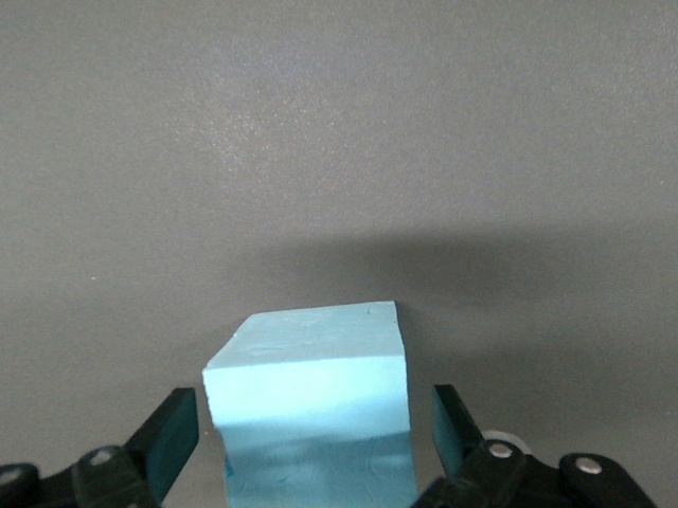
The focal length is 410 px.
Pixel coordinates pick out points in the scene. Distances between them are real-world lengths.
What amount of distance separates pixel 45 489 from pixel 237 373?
0.174ft

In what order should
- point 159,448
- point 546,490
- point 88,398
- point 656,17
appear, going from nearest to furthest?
point 546,490 → point 159,448 → point 656,17 → point 88,398

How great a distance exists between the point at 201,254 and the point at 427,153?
0.10 meters

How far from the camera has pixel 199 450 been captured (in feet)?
0.64

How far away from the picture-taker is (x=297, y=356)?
0.12m

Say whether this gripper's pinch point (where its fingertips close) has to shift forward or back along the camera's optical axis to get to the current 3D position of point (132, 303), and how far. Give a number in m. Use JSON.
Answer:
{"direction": "forward", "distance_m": 0.020}

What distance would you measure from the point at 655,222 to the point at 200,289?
0.635 ft

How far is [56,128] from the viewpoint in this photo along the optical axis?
0.17 meters

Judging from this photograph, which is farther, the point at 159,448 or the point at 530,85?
the point at 530,85

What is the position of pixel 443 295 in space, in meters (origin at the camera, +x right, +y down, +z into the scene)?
(0.043, 0.016, 0.176)

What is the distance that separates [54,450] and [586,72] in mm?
291

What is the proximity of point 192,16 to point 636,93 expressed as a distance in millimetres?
180

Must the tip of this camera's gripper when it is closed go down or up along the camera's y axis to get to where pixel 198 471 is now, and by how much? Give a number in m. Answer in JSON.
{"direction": "down", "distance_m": 0.040}

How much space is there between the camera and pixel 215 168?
17.3 centimetres

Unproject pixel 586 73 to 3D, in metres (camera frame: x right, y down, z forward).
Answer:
(0.096, -0.073, 0.160)

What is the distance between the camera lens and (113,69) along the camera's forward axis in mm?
170

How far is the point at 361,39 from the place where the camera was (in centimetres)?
16.3

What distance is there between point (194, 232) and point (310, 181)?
55mm

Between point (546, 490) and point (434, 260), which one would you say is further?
point (434, 260)

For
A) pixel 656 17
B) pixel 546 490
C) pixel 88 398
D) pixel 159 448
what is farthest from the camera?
pixel 88 398

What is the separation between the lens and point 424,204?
0.17 metres

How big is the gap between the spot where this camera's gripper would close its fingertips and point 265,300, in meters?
0.05

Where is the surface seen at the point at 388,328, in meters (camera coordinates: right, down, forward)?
(0.016, 0.024, 0.142)

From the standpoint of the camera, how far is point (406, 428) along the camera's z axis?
0.395 feet

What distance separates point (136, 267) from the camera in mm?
182

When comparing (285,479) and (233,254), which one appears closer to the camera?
(285,479)

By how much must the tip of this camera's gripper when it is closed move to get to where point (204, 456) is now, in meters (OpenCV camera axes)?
(-0.055, 0.032, 0.030)
